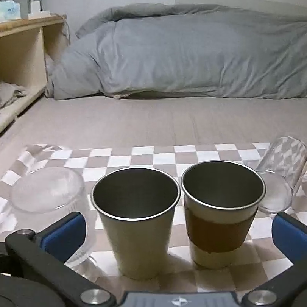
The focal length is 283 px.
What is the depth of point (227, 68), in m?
1.081
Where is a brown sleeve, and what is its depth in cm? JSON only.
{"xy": [219, 237], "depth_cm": 26.6}
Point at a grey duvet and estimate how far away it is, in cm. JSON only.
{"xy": [236, 54], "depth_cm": 109.6}
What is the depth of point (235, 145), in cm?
56.4
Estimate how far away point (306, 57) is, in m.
1.160
